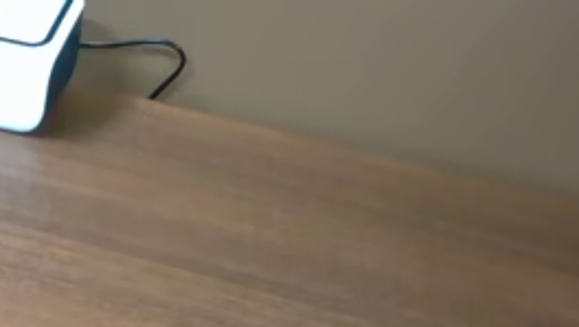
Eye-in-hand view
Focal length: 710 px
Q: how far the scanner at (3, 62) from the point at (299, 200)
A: 0.24 m.
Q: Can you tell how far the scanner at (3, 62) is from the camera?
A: 0.50 m.
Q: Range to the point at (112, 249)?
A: 0.43 m.
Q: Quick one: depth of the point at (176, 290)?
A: 0.41 m.
